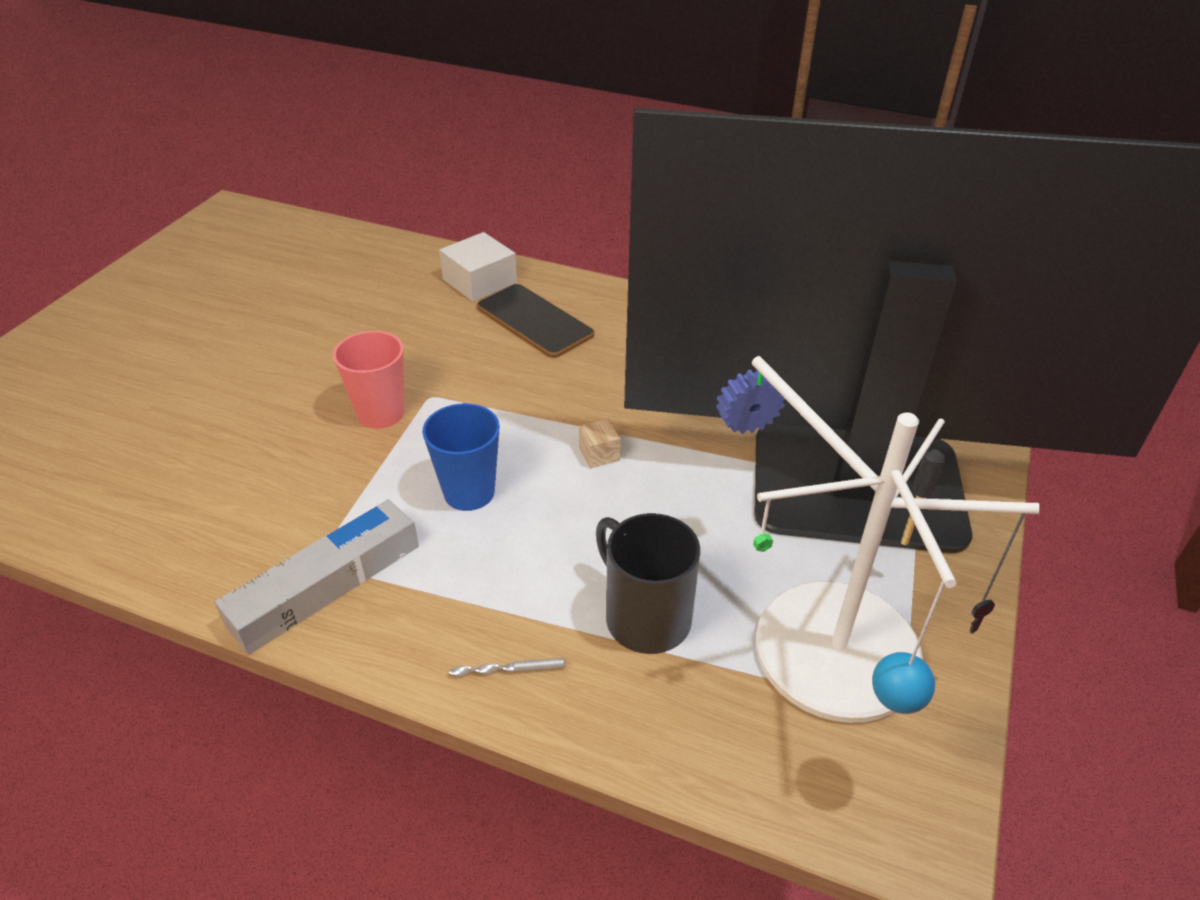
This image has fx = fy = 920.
### Can you tell how far the key at x=980, y=613 is from the camera? Use millimeters.
745

### Which of the block at x=599, y=443 and the ball at x=903, y=683 is at the greater distance from the camera?
block

### I'd like the distance from the camera to point x=1102, y=461. Use millimeters.
2252

### Tell me how far into the scene the phone at x=535, y=320 sits, measured from the camera. Use millimeters.
1208

